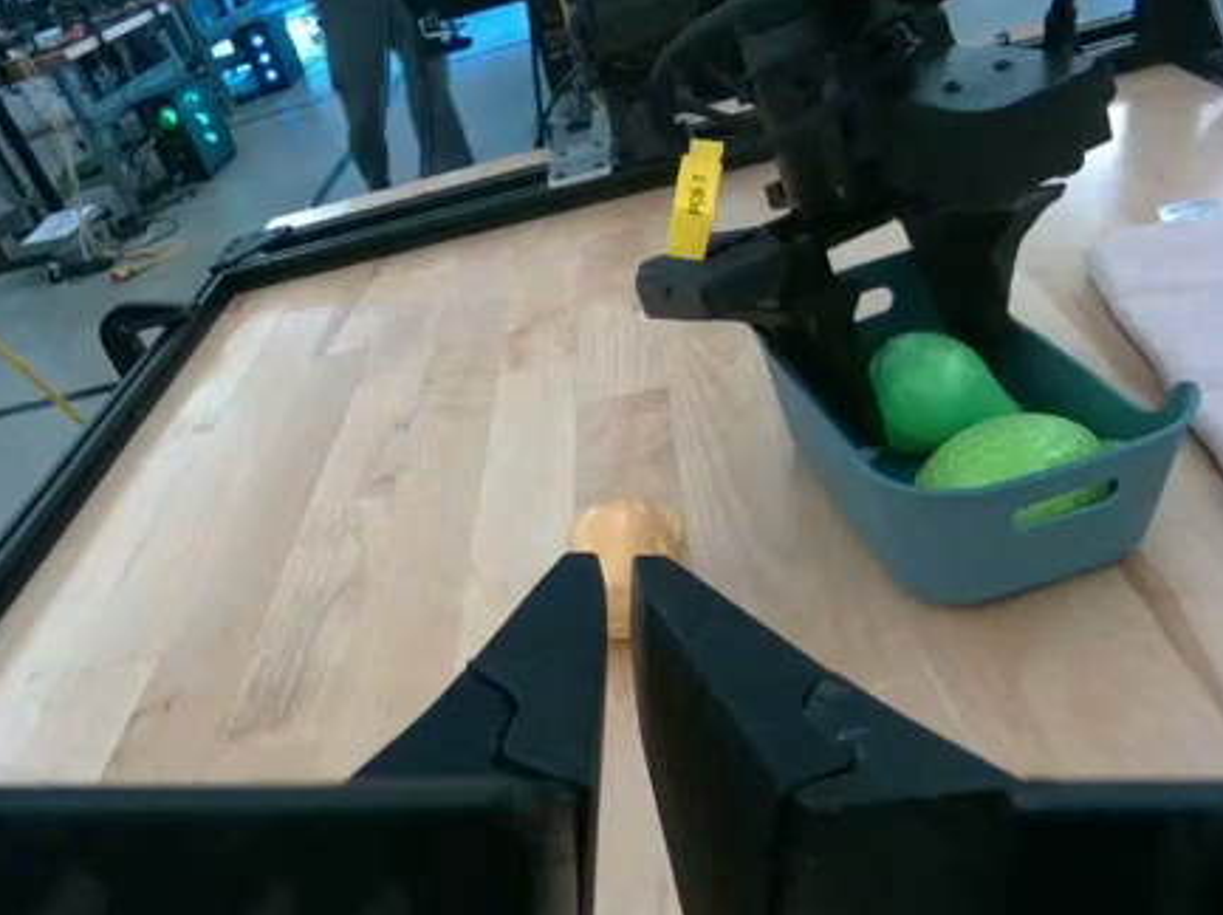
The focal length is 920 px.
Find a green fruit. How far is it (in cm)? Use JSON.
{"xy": [941, 393], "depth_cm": 32.0}
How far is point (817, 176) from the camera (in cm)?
31.2
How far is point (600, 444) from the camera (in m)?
0.443
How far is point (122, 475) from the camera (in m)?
0.558
